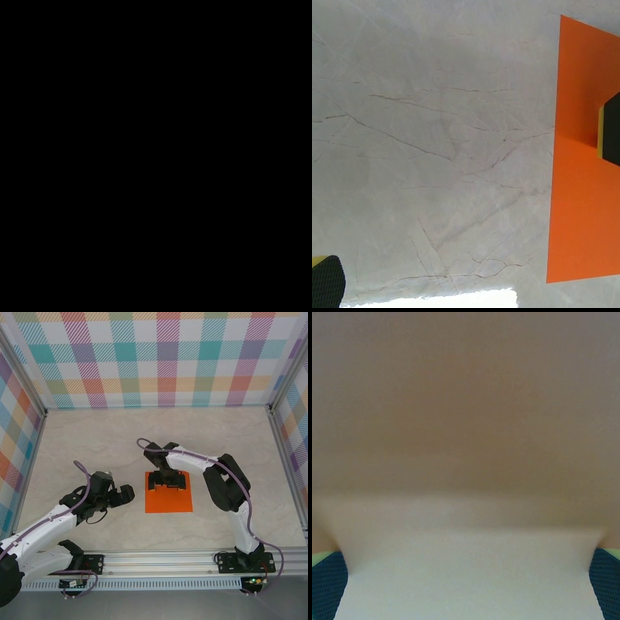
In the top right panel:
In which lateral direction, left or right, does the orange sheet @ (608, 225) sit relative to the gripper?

right

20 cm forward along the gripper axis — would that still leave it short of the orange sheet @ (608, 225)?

No

